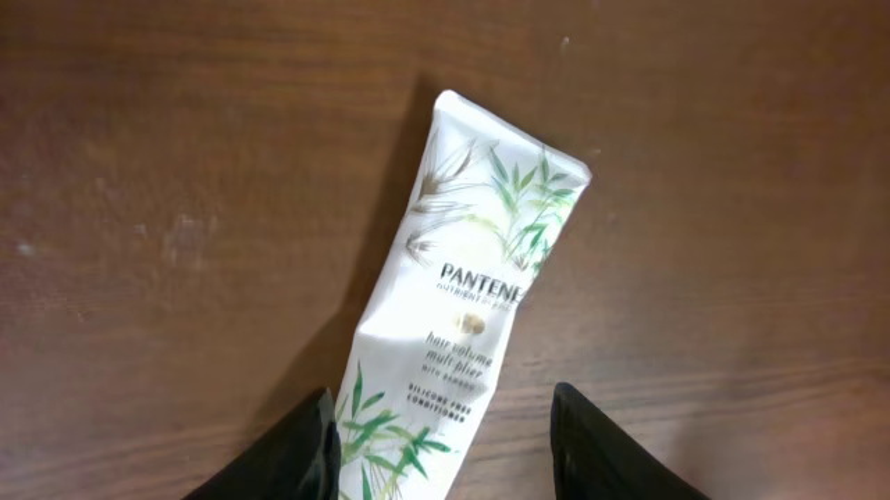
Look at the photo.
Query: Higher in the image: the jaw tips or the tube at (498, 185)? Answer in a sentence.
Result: In the image, the tube at (498, 185) appears higher than the jaw tips.
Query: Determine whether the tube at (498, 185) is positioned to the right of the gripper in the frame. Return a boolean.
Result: True
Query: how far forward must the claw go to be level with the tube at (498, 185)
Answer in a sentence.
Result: Along the tool axis, the tube at (498, 185) sits beyond the tool tip by 9.9 centimeters.
